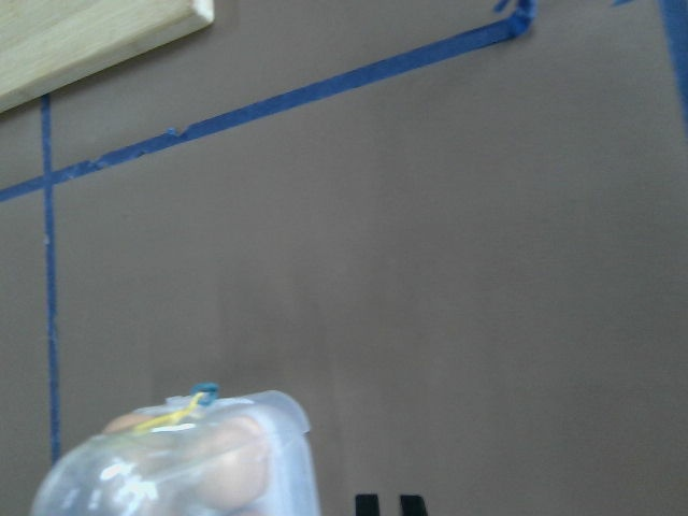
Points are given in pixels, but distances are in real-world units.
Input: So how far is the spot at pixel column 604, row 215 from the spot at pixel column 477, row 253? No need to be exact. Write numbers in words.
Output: Five centimetres
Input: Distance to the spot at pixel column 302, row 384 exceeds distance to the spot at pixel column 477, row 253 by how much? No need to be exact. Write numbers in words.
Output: Three centimetres
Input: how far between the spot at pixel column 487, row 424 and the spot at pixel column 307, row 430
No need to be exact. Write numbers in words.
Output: Nine centimetres
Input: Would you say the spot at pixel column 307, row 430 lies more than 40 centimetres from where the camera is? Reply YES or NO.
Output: NO
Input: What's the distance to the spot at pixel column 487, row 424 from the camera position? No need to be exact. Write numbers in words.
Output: Twenty-two centimetres
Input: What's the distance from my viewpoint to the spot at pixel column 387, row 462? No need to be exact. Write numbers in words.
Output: Twenty-four centimetres
